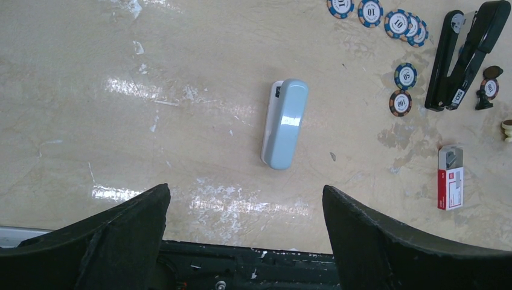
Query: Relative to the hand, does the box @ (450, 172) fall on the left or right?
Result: right
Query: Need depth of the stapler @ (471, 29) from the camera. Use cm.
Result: 35.4 cm
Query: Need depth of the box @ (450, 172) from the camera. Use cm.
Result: 41.0 cm
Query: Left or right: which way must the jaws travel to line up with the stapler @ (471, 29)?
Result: right
